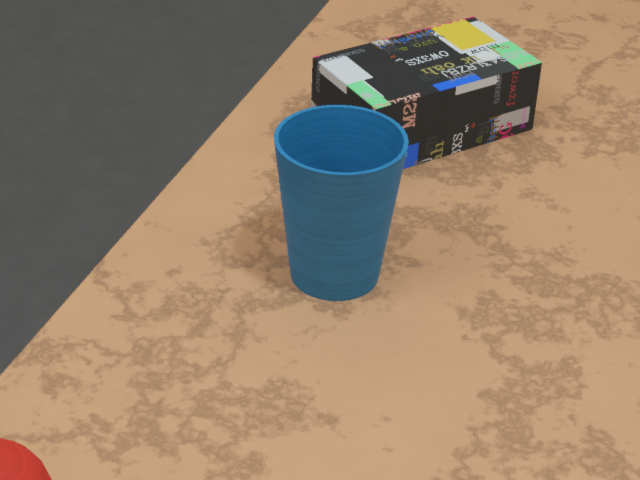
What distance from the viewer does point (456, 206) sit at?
1.050 m

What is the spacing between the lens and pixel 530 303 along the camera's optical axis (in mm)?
954

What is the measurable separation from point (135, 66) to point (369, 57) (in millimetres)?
1760

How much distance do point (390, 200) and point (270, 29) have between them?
2097 millimetres

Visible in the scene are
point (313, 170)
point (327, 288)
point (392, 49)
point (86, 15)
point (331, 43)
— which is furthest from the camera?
point (86, 15)

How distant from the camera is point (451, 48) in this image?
1.123 metres

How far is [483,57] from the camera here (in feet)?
3.650

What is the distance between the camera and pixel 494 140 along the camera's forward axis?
1.129m

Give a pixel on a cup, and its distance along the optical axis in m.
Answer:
(338, 204), 0.890 m

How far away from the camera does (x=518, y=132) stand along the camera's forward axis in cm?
113.9

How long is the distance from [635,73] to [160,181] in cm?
134.9

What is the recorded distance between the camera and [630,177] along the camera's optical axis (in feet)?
3.582

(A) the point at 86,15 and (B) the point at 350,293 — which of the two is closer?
(B) the point at 350,293

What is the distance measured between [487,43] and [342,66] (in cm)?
12.9

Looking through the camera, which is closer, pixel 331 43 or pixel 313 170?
pixel 313 170

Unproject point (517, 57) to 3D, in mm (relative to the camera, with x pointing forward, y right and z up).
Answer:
(1114, 160, 148)

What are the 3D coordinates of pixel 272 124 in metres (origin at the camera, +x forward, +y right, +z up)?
(1.141, -0.039, 0.096)

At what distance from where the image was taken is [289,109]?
116.2 cm
